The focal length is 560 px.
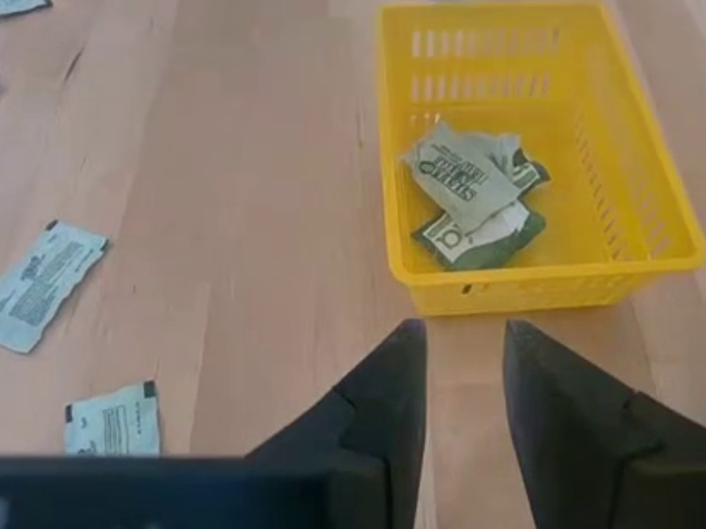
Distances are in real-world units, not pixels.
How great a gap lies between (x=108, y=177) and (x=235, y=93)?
0.267 ft

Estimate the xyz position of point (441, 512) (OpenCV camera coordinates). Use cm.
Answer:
(3.2, 9.0, 19.7)

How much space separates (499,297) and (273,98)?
0.177 meters

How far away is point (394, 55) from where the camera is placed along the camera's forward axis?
0.900 feet

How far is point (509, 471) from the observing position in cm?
20.3

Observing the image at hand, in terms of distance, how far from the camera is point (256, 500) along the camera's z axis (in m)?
0.035

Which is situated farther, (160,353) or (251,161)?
(251,161)

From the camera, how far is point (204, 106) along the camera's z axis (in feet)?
1.025

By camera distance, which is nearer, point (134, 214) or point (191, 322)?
point (191, 322)

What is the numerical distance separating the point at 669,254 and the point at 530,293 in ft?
0.178

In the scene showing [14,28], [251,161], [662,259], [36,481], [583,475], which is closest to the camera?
[36,481]

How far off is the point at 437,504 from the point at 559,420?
0.139 m

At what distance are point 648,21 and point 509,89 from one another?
0.132 m

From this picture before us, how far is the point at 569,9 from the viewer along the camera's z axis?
0.849 feet

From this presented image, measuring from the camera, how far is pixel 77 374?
0.770ft

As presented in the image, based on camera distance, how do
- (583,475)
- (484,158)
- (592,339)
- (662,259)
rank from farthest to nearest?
(484,158)
(592,339)
(662,259)
(583,475)

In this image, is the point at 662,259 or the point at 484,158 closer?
the point at 662,259

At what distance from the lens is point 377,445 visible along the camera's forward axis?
0.060 meters

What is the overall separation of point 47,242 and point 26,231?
0.013 m

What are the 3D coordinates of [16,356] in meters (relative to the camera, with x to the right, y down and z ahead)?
(-0.137, 0.038, 0.240)

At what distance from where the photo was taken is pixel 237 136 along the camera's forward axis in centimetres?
30.0

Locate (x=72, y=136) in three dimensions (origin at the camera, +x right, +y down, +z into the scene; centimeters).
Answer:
(-14.5, -6.7, 30.5)

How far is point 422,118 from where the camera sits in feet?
0.971
